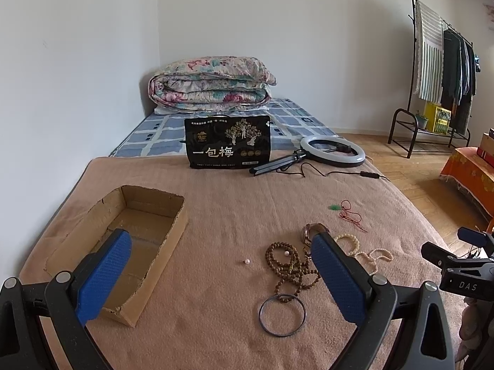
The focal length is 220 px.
### For the black snack bag at pixel (220, 142) to reach the location of the cardboard box at pixel (154, 215), what distances along the camera's left/right, up/down and forward/back are needed? Give it in inches. Count right and down and forward as positive. Return JSON.
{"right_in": -5.7, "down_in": 6.9, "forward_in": -5.9}

### Given a 8 inches finger opening, is the black snack bag at pixel (220, 142) too wide? Return JSON.
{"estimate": false}

